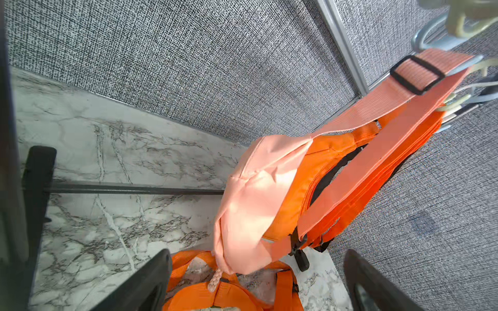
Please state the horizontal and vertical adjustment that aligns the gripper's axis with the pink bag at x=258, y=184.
0.2 in to the right, 1.9 in down

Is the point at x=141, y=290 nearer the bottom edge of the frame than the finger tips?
yes

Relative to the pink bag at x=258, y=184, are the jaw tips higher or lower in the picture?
lower

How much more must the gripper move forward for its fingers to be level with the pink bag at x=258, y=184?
approx. 5.3 in

